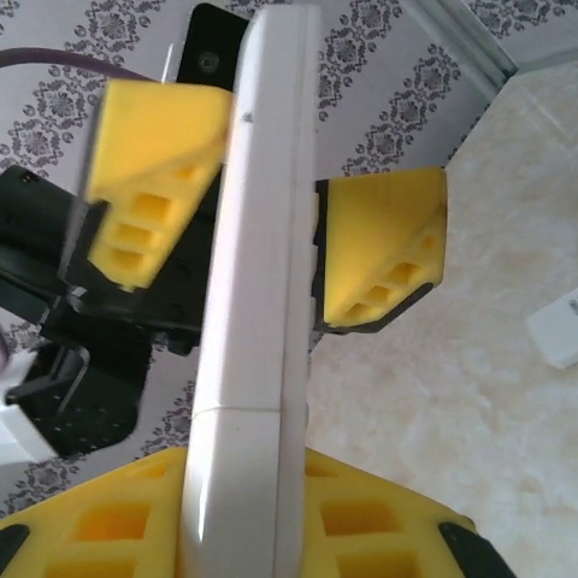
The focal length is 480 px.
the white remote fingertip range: 39.1 centimeters
